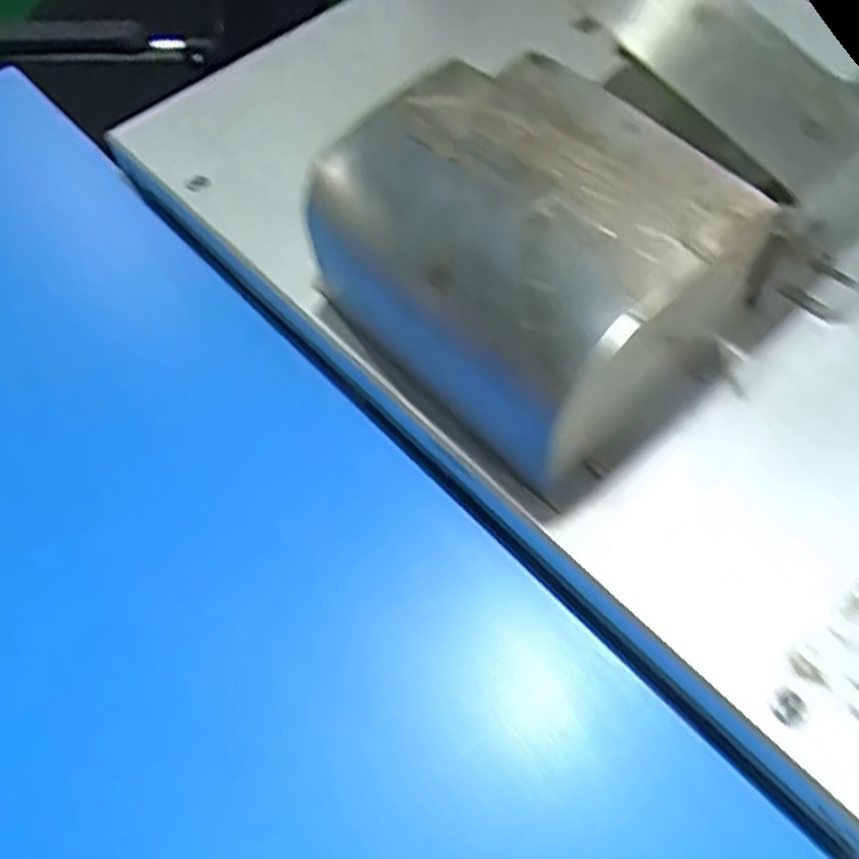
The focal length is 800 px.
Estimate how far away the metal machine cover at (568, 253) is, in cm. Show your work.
Edge pixels: (378, 106), (694, 397)
Real size ≈ 23.5 cm
Apparent size = sqrt((694 - 378)^2 + (397 - 106)^2) = 430 px
Depth = focal length * real size / apparent size = 800 * 23.5 / 430 = 43.7 cm
